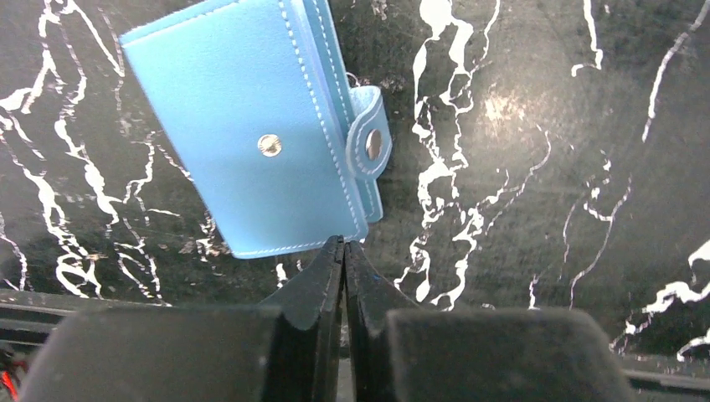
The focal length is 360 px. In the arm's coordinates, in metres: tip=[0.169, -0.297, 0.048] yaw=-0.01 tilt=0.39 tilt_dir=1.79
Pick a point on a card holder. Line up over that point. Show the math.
Card holder: pixel (244, 142)
Going straight down, the gripper lands at: (350, 208)
Offset right in the image ≈ -0.036 m
Offset up in the image ≈ 0.043 m
Image right, in the arm's axes = (cos(yaw), sin(yaw)) = (cos(-0.01), sin(-0.01)) = (1.000, -0.010)
Image up, in the arm's axes = (-sin(yaw), cos(yaw)) = (0.010, 1.000)
Move = offset right * image right + offset up * image up = -0.036 * (1.000, -0.010) + 0.043 * (0.010, 1.000) = (-0.036, 0.043) m
New position = tip + move = (0.169, -0.297) + (-0.036, 0.043) = (0.133, -0.254) m
Distance to move = sqrt((-0.036)^2 + 0.043^2) = 0.056 m
Lined up to begin with (within 0.02 m)? 0.056 >= 0.02, so no
